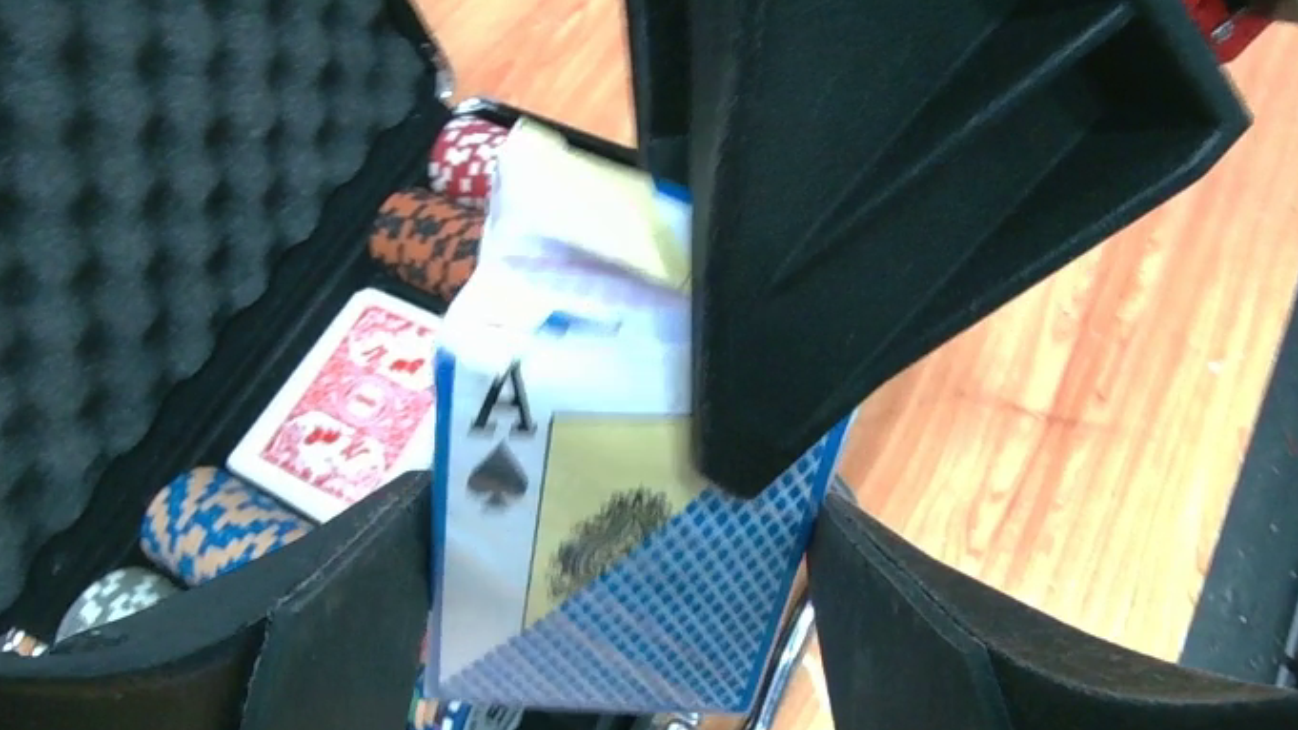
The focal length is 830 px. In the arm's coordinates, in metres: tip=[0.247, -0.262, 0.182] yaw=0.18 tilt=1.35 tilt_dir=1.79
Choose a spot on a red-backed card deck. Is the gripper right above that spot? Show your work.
Red-backed card deck: pixel (342, 435)
Where the gripper would land: (624, 503)
Error right in the picture ≈ -0.134 m
Error up in the picture ≈ 0.080 m
Picture right, in the arm's axes = (cos(yaw), sin(yaw)) = (cos(0.18), sin(0.18)) = (0.984, 0.179)
Picture up, in the arm's axes = (-sin(yaw), cos(yaw)) = (-0.179, 0.984)
Move = error right * picture right + error up * picture up = -0.134 * (0.984, 0.179) + 0.080 * (-0.179, 0.984) = (-0.146, 0.055) m
New position = tip + move = (0.247, -0.262) + (-0.146, 0.055) = (0.101, -0.207) m
Distance to move = sqrt((-0.146)^2 + 0.055^2) = 0.156 m
Lined up (within 0.02 m)? 0.156 >= 0.02, so no
